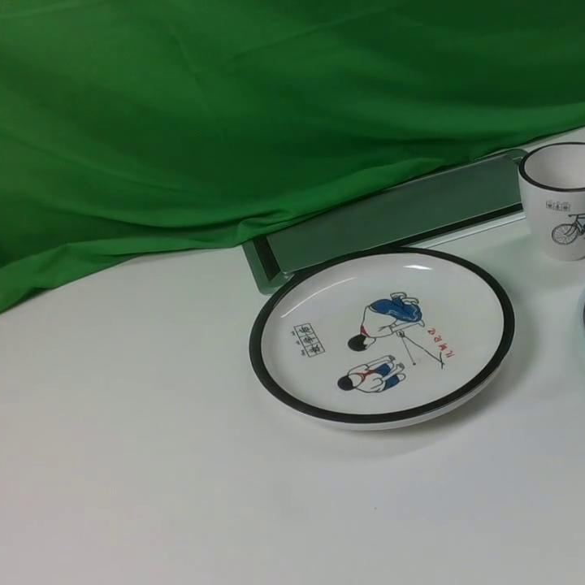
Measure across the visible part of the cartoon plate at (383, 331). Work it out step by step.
Real size ≈ 18.4 cm
Opposite edges: (251, 358), (513, 321)
Size in the image = √((513 - 251)² + (358 - 321)²) = 265 px
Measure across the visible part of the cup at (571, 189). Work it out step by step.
Real size ≈ 9.3 cm
Opposite edges: (571, 142), (571, 260)
Size in the image = 260 - 142 = 118 px
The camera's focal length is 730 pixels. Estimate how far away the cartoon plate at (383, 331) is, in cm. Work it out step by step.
Distance = focal length × real size / size in the image = 730 × 18.4 / 265 = 50.7 cm
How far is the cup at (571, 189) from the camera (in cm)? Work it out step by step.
Distance = focal length × real size / size in the image = 730 × 9.3 / 118 = 57.5 cm
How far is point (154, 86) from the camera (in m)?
0.607
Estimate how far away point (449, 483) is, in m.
0.438
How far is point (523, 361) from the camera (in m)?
0.512
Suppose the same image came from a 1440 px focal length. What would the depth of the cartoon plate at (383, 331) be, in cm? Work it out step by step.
Distance = focal length × real size / size in the image = 1440 × 18.4 / 265 = 100.0 cm
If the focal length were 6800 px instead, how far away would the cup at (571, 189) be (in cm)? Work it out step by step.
Distance = focal length × real size / size in the image = 6800 × 9.3 / 118 = 535.9 cm
